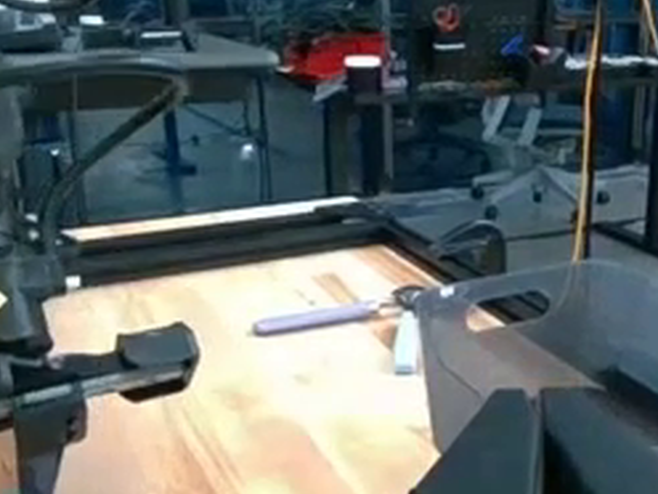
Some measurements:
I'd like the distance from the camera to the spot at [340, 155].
298.6 cm.
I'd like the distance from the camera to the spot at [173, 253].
79.0 cm.
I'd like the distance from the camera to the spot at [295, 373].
57.0 cm.
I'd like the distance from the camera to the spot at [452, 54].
239.0 cm.
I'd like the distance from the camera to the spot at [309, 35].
283.6 cm.
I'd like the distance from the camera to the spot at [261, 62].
119.8 cm.
